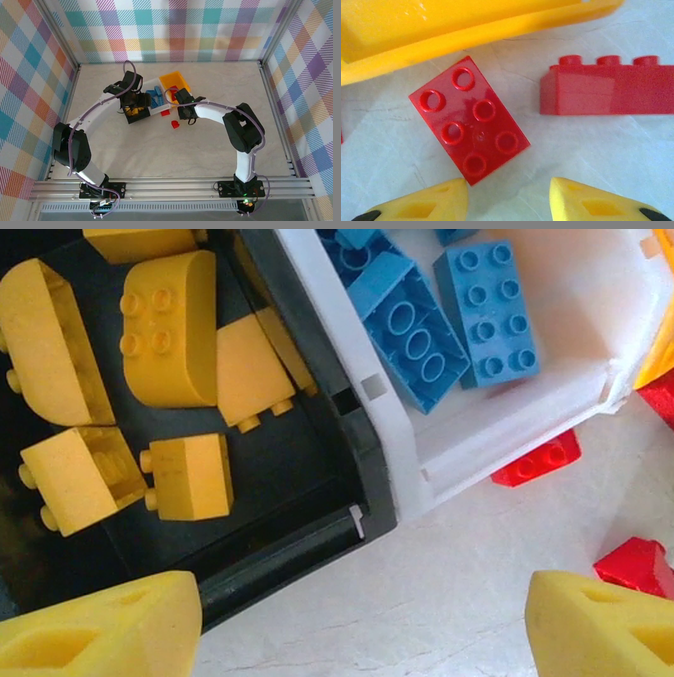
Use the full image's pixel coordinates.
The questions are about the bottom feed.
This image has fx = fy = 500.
Along the approach direction, how far is the black bin near (284, 548) past the fingertips? In centimeters, please. Round it. Leave out the unit.

7

Is the gripper currently to the right of the white bin near (570, 269), so that it must move left? Yes or no?

No.

Find the depth of the white bin near (570, 269). In centimeters, please. Round it. Leave out the unit.

21

is the gripper right of the black bin near (284, 548)
Yes or no?

Yes.

Teleop check: in the wrist view, should I jog up or down to line up with the white bin near (570, 269), and how far? In centimeters, please. Round it.

3 up

